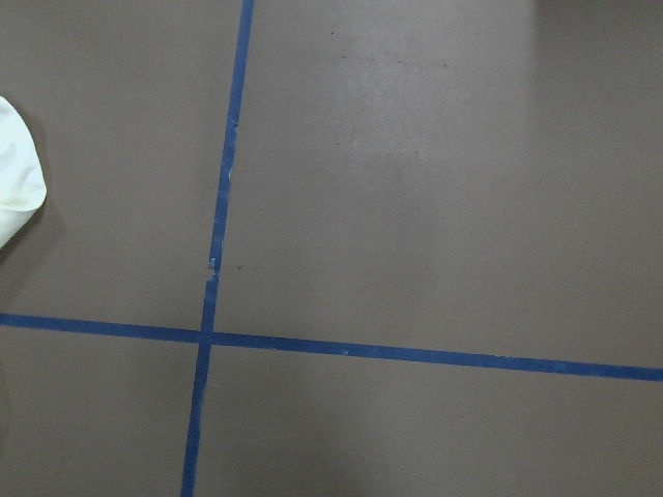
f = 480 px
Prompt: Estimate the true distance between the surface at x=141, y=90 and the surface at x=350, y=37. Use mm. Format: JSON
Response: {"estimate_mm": 184}

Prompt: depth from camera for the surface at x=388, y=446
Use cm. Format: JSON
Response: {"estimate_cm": 36.9}

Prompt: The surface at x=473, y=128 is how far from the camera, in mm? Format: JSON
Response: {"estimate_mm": 399}

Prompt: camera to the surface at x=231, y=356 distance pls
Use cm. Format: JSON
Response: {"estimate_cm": 37.8}

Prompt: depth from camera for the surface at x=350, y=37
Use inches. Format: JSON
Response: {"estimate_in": 16.1}

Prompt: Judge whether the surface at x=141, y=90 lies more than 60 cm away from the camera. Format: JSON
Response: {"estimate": false}

